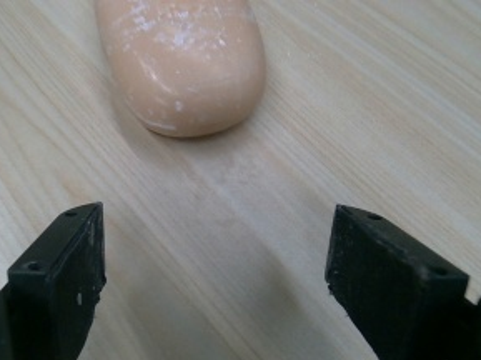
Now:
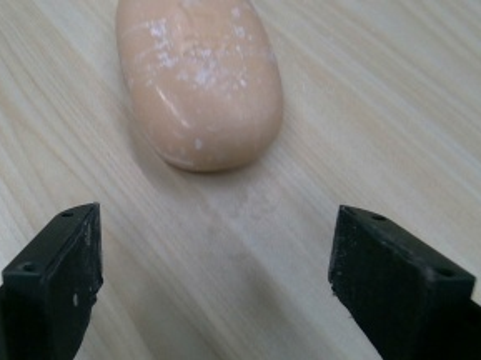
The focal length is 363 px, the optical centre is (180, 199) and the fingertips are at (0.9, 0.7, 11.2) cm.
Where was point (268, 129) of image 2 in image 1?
[251, 88]
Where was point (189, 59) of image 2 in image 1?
[166, 21]
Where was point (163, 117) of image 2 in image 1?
[142, 81]
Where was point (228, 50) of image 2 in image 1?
[206, 11]
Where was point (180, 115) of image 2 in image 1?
[159, 78]
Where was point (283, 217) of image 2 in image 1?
[272, 181]
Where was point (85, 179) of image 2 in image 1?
[68, 151]
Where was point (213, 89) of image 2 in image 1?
[192, 49]
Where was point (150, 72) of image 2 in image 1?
[127, 37]
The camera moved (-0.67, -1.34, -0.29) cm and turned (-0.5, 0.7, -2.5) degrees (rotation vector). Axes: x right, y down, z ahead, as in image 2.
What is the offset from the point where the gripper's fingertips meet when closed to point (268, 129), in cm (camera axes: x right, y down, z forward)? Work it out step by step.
Same point in image 1: (251, 88)
Lens distortion: small
Without the rotation = (251, 88) rotated by (0.5, -0.7, 2.5) degrees = (251, 88)
Parallax in y = 88 − 129 = -41 px
Pixels from centre = 88 − 199 = -111 px
Depth = (focal length × move down − pixels from centre × move ahead) ÷ parallax = (363 × (-1.34) − (-111) × (-0.29)) ÷ (-41) = (-486.42 − 32.19) ÷ (-41) = -518.61 ÷ (-41) = 12.6 cm
Right of the camera = (x − centre x) × depth ÷ focal length = (268 − 180) × 12.6 ÷ 363 = 3.1 cm
Down from the camera = (y − centre y) × depth ÷ focal length = (129 − 199) × 12.6 ÷ 363 = -2.4 cm
From the fingertips = (right, down, depth) − fingertips = (3.1, -2.4, 12.6) − (0.9, 0.7, 11.2) = (2.2, -3.1, 1.4) cm
Between the fingers? no
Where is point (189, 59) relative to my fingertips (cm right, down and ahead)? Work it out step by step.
Same point in image 1: (166, 21)
Lens distortion: small
Without the rotation = (166, 21) rotated by (0.5, -0.7, 2.5) degrees = (169, 16)
Parallax in y = 16 − 59 = -43 px
Pixels from centre = 16 − 199 = -183 px
Depth = (focal length × move down − pixels from centre × move ahead) ÷ parallax = (363 × (-1.34) − (-183) × (-0.29)) ÷ (-43) = (-486.42 − 53.07) ÷ (-43) = -539.49 ÷ (-43) = 12.5 cm
Right of the camera = (x − centre x) × depth ÷ focal length = (189 − 180) × 12.5 ÷ 363 = 0.3 cm
Down from the camera = (y − centre y) × depth ÷ focal length = (59 − 199) × 12.5 ÷ 363 = -4.8 cm
From the fingertips = (right, down, depth) − fingertips = (0.3, -4.8, 12.5) − (0.9, 0.7, 11.2) = (-0.6, -5.5, 1.3) cm
Between the fingers? no
